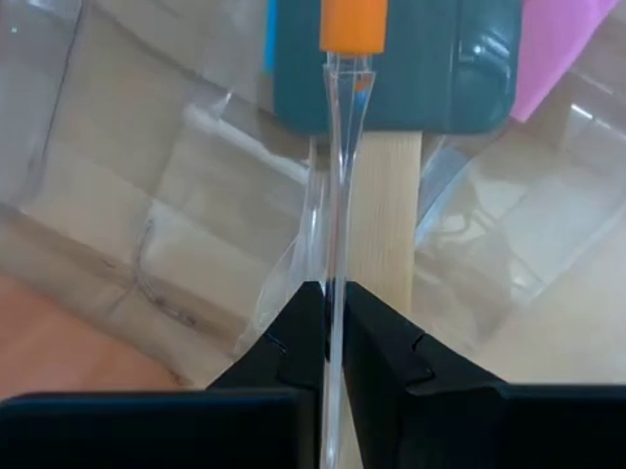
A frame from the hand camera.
[request] am i right that the wooden handle at (385,196) is further from camera than point (38,379)
True or false?
[reply] false
[request] Do you think point (497,275) or point (222,341) is closer to the camera?
[reply] point (497,275)
[request] What's the depth to point (470,271), in centimeters?
[reply] 16.1 cm
[request] how much behind point (159,52) is point (231,361)
(in centimeters)
[reply] 5.9 cm
[request] What depth does the camera see point (189,84) at, in centimeters?
[reply] 14.5 cm
